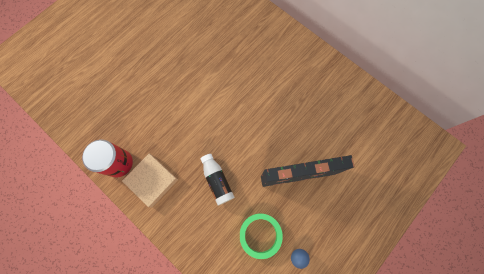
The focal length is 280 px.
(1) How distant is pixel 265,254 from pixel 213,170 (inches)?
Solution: Approximately 9.0 inches
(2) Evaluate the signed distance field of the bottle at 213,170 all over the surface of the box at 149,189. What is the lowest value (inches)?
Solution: Approximately 2.7 inches
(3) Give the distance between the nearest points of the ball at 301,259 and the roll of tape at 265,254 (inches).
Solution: Approximately 1.2 inches
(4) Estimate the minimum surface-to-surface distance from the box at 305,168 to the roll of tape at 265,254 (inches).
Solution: Approximately 2.6 inches
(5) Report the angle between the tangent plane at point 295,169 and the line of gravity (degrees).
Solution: Approximately 90°
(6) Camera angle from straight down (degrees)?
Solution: Approximately 15°
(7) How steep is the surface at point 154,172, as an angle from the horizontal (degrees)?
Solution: Approximately 0°
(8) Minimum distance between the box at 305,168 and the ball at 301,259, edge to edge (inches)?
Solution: Approximately 6.1 inches
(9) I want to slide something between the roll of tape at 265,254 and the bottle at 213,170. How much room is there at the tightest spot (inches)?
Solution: Approximately 2.3 inches
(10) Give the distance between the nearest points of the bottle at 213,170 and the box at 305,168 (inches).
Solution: Approximately 3.0 inches
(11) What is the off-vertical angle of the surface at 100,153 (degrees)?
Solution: Approximately 90°
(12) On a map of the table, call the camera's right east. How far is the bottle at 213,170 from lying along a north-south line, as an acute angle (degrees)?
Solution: Approximately 26°
